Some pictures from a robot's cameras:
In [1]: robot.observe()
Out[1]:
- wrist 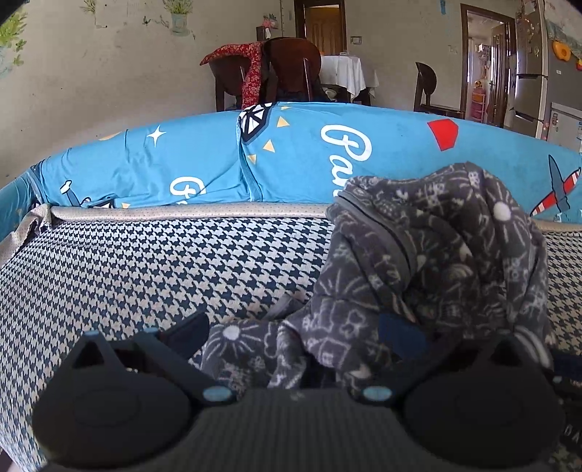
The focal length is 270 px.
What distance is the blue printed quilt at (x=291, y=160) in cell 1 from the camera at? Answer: 427 millimeters
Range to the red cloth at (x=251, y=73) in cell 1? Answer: 1261 millimeters
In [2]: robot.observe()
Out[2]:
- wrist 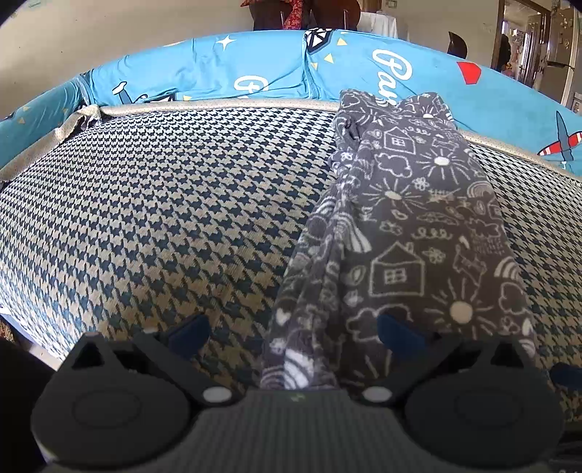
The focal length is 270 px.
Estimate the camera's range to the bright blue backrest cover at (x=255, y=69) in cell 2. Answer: 478 millimeters
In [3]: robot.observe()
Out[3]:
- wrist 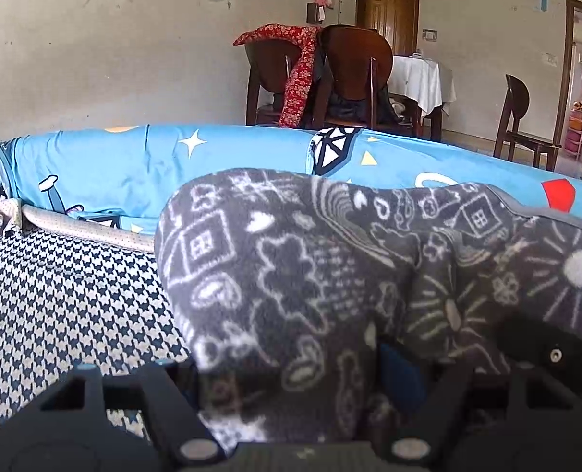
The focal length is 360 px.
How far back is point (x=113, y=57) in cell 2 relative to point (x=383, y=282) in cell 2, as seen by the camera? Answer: 656 millimeters
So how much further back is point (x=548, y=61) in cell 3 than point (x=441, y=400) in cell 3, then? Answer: 2691 millimeters
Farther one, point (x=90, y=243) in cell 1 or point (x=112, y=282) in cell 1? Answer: Point (x=90, y=243) in cell 1
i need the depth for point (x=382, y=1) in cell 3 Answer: 3550 millimeters
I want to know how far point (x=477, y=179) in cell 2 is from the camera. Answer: 241 millimeters
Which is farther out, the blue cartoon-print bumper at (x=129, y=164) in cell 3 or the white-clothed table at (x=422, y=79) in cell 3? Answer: The white-clothed table
